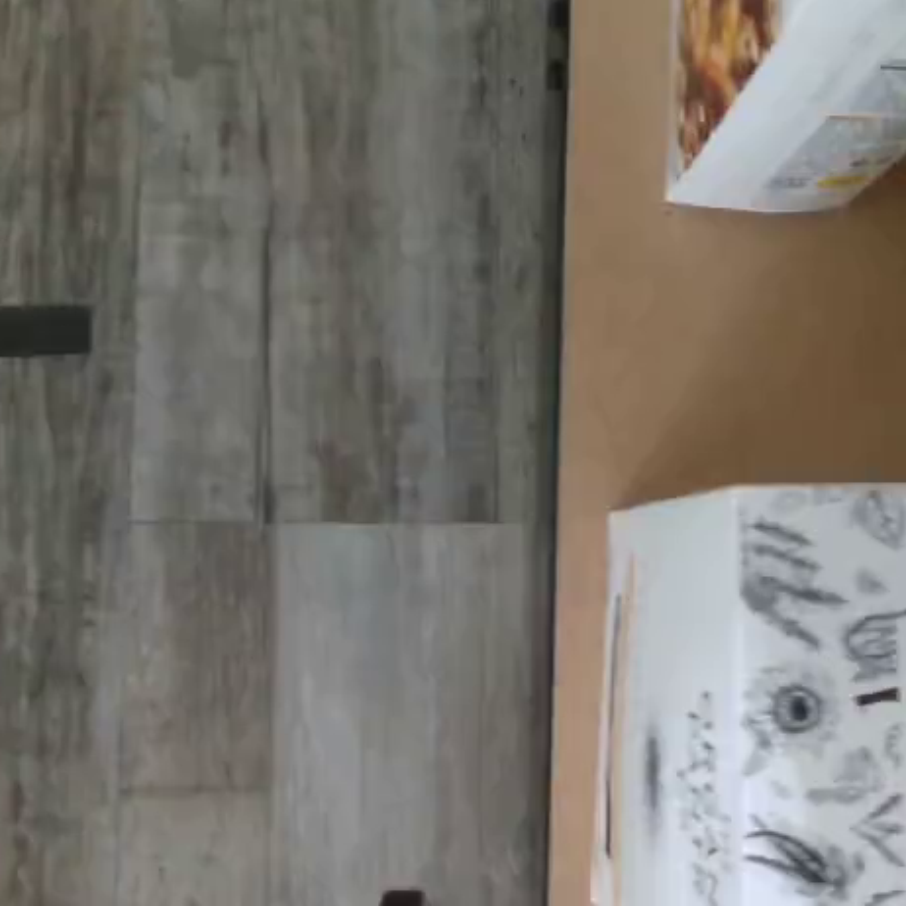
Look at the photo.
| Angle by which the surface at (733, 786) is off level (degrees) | 83 |
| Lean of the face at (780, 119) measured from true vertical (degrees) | 0 |
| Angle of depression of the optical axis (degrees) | 86 |
